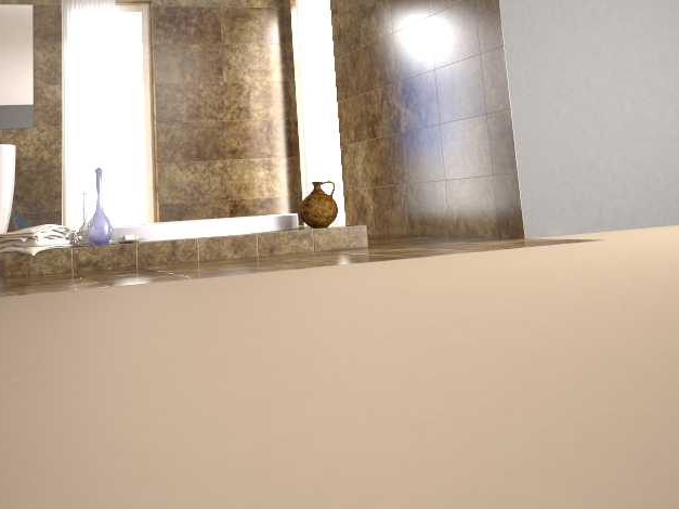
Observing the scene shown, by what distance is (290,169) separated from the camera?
8.80 metres

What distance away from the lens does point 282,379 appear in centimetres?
151

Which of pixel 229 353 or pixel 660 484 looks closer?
pixel 660 484

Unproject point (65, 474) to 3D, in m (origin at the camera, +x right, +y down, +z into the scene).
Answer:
(-0.28, 0.22, 1.05)

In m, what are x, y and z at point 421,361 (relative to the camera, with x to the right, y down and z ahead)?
(0.13, 0.16, 1.59)

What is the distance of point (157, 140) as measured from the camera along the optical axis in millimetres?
8334

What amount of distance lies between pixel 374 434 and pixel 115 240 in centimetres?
417

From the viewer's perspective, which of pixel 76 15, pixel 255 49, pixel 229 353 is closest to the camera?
pixel 229 353

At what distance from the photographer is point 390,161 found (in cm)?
681

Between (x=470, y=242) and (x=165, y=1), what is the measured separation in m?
4.37

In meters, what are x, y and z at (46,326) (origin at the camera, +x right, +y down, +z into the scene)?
(-0.75, 0.18, 2.50)

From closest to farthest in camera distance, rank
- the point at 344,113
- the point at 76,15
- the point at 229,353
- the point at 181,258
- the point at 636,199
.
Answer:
the point at 229,353
the point at 181,258
the point at 636,199
the point at 344,113
the point at 76,15

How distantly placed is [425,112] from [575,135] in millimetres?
1161

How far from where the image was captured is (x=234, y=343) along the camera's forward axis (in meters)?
1.94

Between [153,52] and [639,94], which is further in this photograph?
[153,52]

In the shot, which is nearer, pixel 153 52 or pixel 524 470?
pixel 524 470

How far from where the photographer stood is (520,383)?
4.45 ft

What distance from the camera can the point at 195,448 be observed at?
1122 mm

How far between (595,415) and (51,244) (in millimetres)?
4242

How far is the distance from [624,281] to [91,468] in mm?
1884

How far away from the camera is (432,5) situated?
19.6ft

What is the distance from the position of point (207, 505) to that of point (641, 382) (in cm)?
65

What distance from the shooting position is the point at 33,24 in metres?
7.90
